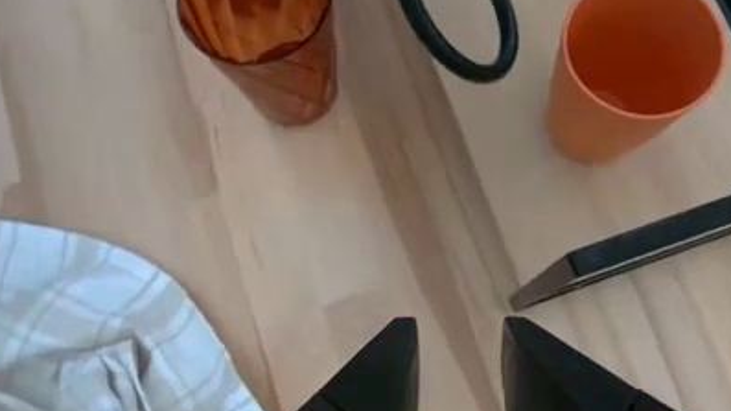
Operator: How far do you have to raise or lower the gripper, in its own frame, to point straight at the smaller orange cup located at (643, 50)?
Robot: It's 37 mm up.
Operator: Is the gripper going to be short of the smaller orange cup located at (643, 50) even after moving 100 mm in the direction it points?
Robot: yep
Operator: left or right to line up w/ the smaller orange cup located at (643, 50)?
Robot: Right for the smaller orange cup located at (643, 50).
